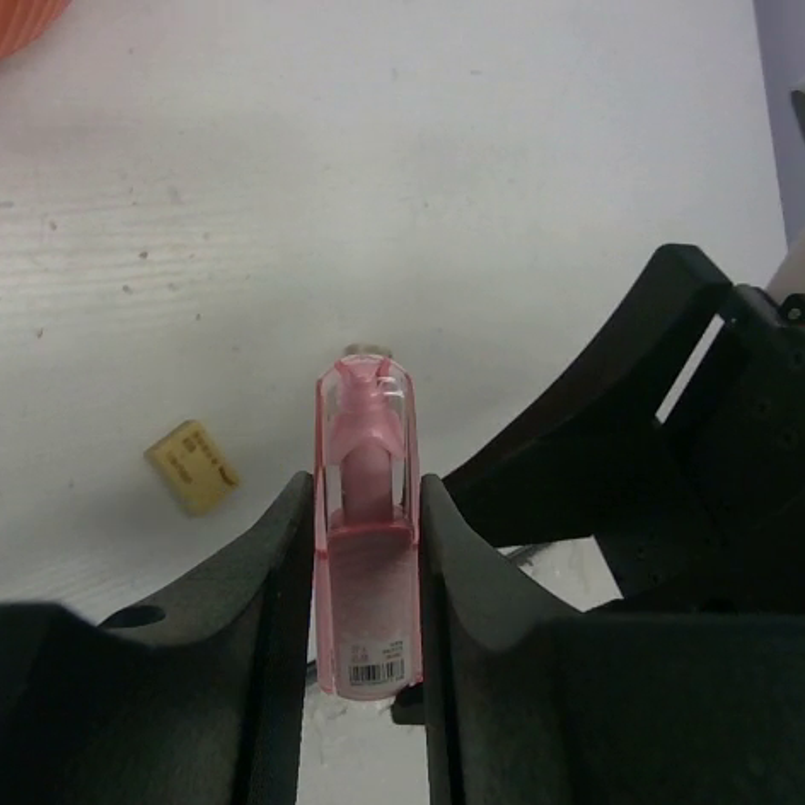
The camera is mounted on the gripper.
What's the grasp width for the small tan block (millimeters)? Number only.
24
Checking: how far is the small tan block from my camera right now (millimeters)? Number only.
258
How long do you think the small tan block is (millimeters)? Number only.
33
